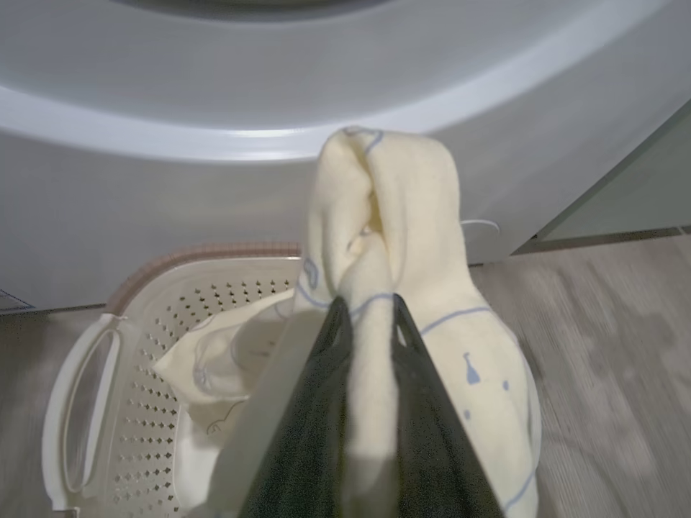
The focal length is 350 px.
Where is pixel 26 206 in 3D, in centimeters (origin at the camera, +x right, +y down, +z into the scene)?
(-18.6, -3.1, 21.1)

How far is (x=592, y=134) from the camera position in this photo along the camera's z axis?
0.226 metres

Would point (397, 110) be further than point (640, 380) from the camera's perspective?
No

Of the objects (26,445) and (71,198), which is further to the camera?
(26,445)

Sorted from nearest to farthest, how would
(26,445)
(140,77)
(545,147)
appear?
1. (140,77)
2. (545,147)
3. (26,445)

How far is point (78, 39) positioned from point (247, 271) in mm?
181

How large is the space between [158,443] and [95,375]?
90 millimetres

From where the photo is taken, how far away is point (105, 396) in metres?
0.262

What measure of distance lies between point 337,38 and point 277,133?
0.066 metres

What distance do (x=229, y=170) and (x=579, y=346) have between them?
47.2cm

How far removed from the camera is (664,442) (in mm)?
396

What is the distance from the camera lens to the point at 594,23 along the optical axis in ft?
0.520

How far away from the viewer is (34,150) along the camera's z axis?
0.595ft

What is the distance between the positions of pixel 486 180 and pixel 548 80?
8.7 centimetres

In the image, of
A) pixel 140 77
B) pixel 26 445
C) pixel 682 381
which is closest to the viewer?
pixel 140 77

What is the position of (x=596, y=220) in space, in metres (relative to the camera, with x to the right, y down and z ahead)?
(0.280, -0.043, 0.372)

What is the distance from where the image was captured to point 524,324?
1.473 ft

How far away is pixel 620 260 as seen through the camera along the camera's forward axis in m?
0.527

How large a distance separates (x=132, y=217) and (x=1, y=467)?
0.302m

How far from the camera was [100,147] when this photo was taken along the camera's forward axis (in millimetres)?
190

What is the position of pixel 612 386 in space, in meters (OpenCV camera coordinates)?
(0.340, 0.164, 0.422)

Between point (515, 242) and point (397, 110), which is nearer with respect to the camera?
point (397, 110)

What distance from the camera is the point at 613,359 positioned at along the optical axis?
441 millimetres
